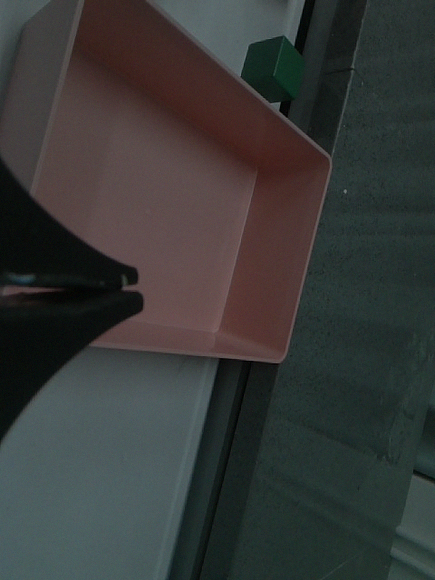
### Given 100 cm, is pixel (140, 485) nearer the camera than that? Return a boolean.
true

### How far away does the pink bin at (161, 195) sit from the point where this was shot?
roughly 45.6 cm

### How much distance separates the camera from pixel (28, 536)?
roughly 41.8 cm

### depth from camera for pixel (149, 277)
roughly 46.2 cm

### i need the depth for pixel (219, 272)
roughly 54.2 cm

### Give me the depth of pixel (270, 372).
roughly 51.6 cm

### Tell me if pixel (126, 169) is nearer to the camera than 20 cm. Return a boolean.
false

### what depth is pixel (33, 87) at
roughly 29.9 cm

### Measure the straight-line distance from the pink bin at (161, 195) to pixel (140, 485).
roughly 32.7 cm

